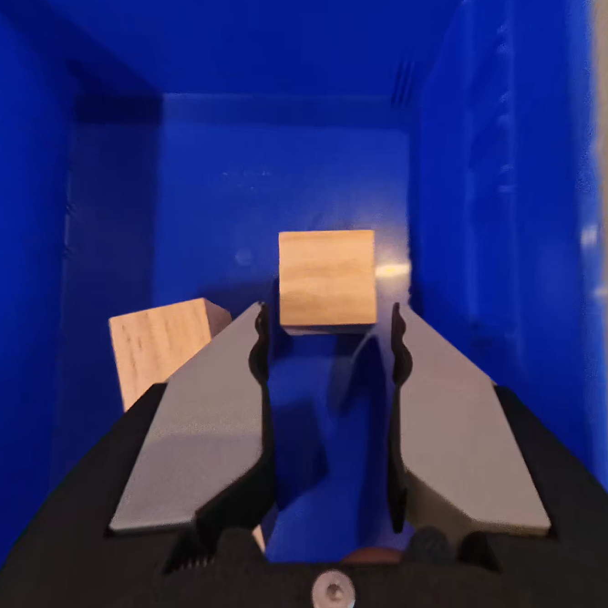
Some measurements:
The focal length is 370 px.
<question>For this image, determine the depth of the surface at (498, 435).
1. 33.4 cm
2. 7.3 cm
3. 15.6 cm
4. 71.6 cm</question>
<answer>2</answer>
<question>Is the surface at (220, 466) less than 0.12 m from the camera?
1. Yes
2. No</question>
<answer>1</answer>
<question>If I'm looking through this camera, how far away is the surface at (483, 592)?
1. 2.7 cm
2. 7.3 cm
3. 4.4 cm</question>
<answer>3</answer>
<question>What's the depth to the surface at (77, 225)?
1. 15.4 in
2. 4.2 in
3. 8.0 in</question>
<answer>3</answer>
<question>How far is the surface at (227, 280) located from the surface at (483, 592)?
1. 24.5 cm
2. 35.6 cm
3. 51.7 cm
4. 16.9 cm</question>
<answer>4</answer>
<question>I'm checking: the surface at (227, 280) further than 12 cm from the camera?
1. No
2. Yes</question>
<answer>2</answer>
